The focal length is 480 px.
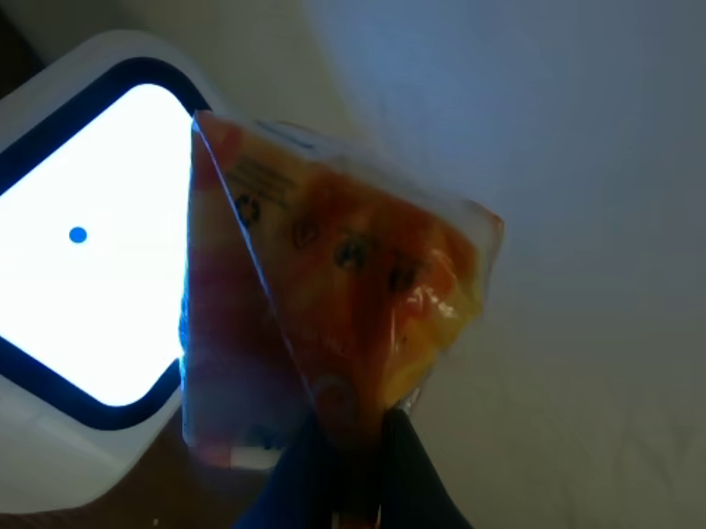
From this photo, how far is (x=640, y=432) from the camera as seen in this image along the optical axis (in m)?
0.26

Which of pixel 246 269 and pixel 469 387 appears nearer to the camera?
pixel 246 269

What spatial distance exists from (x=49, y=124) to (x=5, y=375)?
60 millimetres

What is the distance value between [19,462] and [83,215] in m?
0.06

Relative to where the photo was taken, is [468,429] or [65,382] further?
[468,429]

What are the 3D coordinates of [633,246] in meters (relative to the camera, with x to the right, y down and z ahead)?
(0.107, -0.007, 0.182)

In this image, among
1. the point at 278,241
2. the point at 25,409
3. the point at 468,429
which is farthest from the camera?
the point at 468,429

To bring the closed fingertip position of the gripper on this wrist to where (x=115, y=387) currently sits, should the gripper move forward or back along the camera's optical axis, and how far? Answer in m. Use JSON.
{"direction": "forward", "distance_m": 0.033}

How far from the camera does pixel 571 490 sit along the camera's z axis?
330 millimetres

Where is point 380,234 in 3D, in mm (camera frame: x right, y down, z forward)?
(4, -5, 78)

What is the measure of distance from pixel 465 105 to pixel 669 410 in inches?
7.67

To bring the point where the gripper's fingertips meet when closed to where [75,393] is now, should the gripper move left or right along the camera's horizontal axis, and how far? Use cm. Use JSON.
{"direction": "left", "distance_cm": 6.9}

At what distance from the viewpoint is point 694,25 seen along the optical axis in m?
0.13

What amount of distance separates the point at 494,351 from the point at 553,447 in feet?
0.32

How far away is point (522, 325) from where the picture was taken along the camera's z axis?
0.23m

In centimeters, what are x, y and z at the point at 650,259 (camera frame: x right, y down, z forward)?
(11.5, -0.2, 18.4)

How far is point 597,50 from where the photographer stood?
13.9cm

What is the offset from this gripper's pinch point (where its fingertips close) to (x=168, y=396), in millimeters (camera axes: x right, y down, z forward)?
(-53, 5, 46)

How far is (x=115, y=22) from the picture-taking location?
17.6 cm

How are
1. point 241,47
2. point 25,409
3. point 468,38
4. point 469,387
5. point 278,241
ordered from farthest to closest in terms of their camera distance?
point 469,387, point 241,47, point 468,38, point 25,409, point 278,241

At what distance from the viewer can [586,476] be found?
0.31 metres

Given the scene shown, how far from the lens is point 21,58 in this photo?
18.2cm

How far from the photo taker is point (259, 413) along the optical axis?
94 millimetres

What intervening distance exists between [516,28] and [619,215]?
0.08 metres

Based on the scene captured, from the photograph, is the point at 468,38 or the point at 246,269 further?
the point at 468,38

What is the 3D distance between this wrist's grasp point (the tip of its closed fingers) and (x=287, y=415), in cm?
1.3
